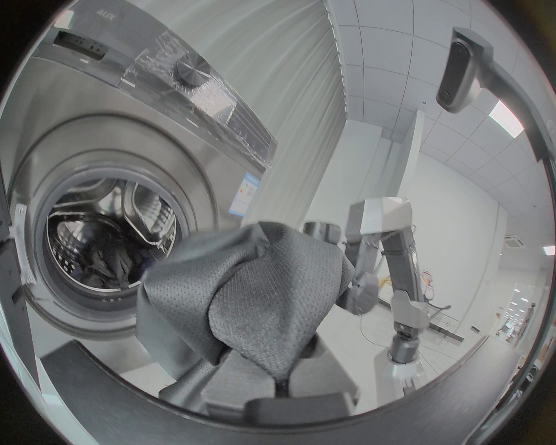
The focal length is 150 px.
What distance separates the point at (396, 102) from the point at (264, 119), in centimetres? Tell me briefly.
About 222cm apart.

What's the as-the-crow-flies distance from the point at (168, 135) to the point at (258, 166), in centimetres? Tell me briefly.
Roughly 23cm in a straight line.

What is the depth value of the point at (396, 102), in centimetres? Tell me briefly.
The depth is 151cm.

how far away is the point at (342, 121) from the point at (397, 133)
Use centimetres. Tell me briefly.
~108cm

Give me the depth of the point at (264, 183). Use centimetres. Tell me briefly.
I'd say 131cm.

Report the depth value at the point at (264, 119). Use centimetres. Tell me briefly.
96cm or so.

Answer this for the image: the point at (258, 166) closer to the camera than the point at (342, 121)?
yes

